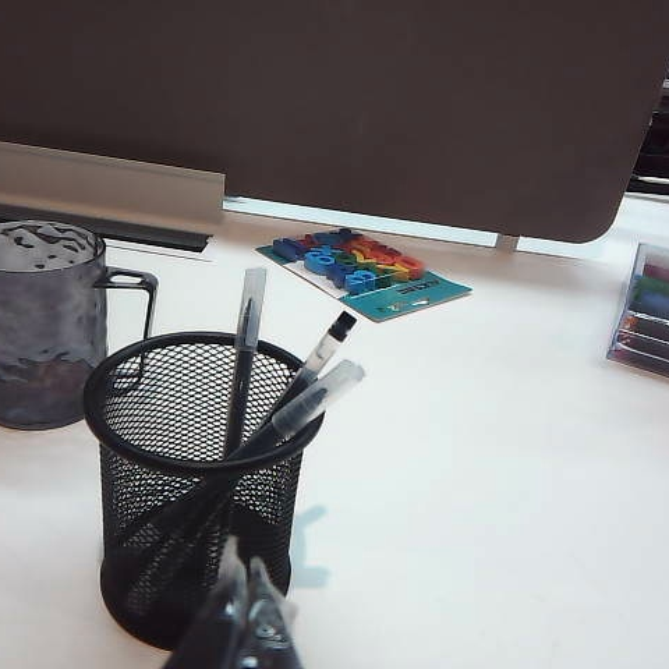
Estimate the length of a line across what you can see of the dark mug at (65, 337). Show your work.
Actual size ≈ 11.8 cm
Edges: (45, 221), (80, 418)
Apparent size = √((80 - 45)² + (418 - 221)²) = 200 px
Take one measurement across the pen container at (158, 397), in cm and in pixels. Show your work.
Actual size ≈ 7.2 cm
Edges: (102, 497), (296, 479)
Apparent size = √((296 - 102)² + (497 - 479)²) = 195 px
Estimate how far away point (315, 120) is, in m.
0.670
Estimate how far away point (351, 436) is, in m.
0.386
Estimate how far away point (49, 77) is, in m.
0.675
